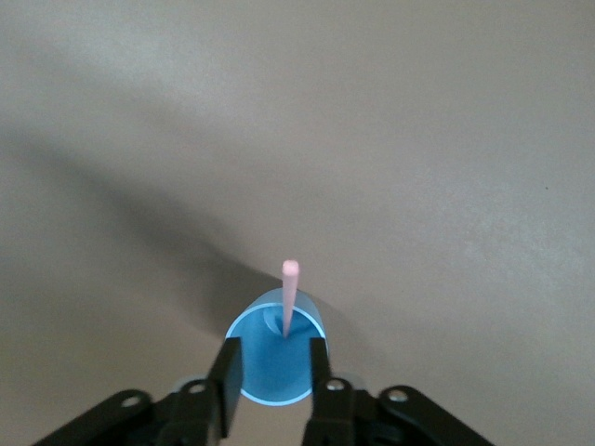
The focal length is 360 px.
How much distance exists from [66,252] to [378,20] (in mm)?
394

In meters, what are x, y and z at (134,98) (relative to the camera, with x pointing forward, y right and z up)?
(0.361, -0.167, 0.127)

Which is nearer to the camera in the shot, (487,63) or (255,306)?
(255,306)

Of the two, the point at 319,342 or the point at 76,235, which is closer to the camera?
the point at 319,342

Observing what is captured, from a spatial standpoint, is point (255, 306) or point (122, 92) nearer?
point (255, 306)

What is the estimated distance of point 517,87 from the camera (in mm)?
334

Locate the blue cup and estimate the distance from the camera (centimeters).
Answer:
(276, 357), 33.0 centimeters

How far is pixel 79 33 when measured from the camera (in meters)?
0.359

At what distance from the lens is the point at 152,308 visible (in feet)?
1.234

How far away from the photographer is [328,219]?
35.6cm

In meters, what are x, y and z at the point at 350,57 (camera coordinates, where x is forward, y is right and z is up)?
(0.343, 0.049, 0.160)

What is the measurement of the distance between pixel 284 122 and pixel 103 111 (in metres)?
0.186

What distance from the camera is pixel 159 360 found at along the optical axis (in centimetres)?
38.0

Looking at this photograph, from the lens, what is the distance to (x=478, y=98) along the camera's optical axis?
33.8cm

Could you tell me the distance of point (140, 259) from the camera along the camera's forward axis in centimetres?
37.3

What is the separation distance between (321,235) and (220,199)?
10.7 cm

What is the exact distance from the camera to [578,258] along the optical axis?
0.342m

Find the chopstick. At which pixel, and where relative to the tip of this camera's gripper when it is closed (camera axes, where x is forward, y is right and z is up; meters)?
(289, 295), offset (0.135, 0.002, 0.000)

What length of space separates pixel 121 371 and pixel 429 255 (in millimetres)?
346
